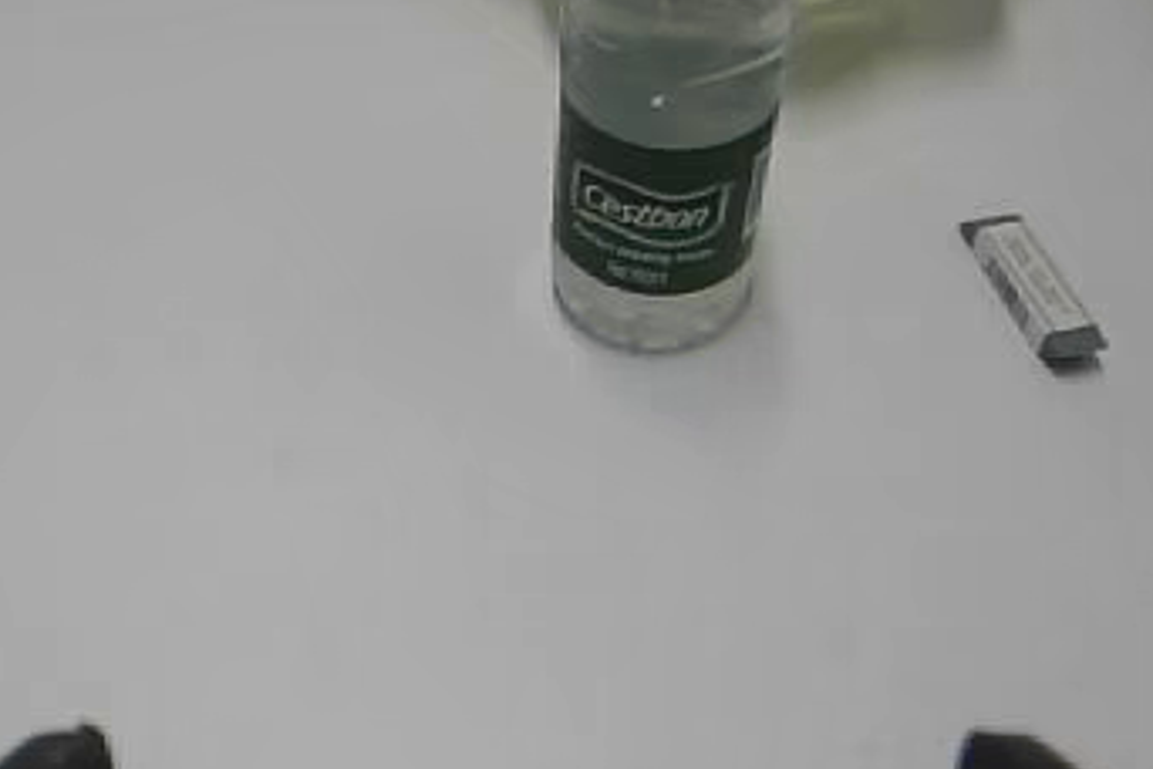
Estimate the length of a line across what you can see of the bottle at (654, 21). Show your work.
Actual size ≈ 5.6 cm
Edge pixels: (564, 8), (787, 42)
Apparent size = √((787 - 564)² + (42 - 8)²) = 226 px
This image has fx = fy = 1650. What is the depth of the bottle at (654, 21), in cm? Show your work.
Distance from the camera = focal length · actual size / apparent size = 1650 · 5.6 / 226 = 40.9 cm
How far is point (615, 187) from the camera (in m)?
0.435
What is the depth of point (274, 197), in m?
0.518
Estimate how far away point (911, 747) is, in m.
0.394
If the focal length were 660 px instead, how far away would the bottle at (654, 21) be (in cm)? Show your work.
Distance from the camera = focal length · actual size / apparent size = 660 · 5.6 / 226 = 16.4 cm
